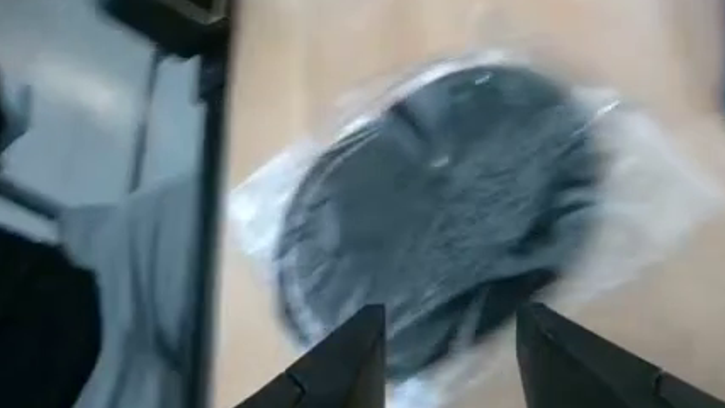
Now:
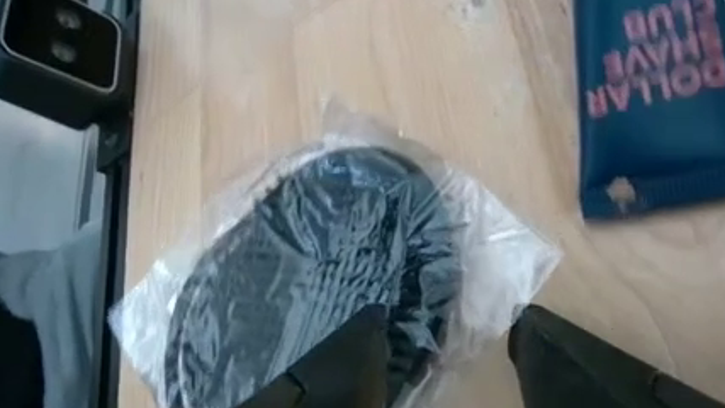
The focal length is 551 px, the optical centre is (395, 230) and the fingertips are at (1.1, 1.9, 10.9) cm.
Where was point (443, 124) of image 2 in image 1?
[578, 40]
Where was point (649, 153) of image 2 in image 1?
out of view
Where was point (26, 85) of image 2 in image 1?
[141, 11]
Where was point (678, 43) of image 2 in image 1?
out of view
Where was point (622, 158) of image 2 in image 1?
out of view
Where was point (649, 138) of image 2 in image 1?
out of view
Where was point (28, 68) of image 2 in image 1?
out of view
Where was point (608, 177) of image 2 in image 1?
out of view
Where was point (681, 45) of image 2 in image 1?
out of view
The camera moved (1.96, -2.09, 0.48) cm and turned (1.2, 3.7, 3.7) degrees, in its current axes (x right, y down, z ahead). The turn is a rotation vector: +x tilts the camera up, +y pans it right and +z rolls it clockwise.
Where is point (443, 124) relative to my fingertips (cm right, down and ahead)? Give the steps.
Match in image 1: (578, 40)
Lens distortion: small
Without the rotation = (578, 40) rotated by (-1.2, -3.7, -3.7) degrees = (526, 46)
Shift in x = 526 - 443 = 83 px
Pixels from centre = 526 - 395 = 131 px
Depth = (focal length * move right - pixels from centre * move ahead) / shift = (551 * 1.96 - 131 * 0.48) / 83 = (1079.96 - 62.88) / 83 = 1017.08 / 83 = 12.3 cm
Right of the camera = (x - centre x) * depth / focal length = (443 - 395) * 12.3 / 551 = 1.1 cm
Down from the camera = (y - centre y) * depth / focal length = (124 - 230) * 12.3 / 551 = -2.4 cm
Offset = (right, down, depth) - fingertips = (1.1, -2.4, 12.3) - (1.1, 1.9, 10.9) = (0.0, -4.3, 1.4) cm
Would closing now pinch that exact spot? no
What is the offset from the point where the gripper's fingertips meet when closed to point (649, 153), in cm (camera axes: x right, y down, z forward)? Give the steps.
Match in image 1: out of view, so can't triangulate
Depth ~ 9.4 cm
Right of the camera = (x - centre x) * depth / focal length = (649 - 395) * 9.4 / 551 = 4.3 cm
Down from the camera = (y - centre y) * depth / focal length = (153 - 230) * 9.4 / 551 = -1.3 cm
Offset = (right, down, depth) - fingertips = (4.3, -1.3, 9.4) - (1.1, 1.9, 10.9) = (3.2, -3.2, -1.5) cm
Would closing now pinch that exact spot? no
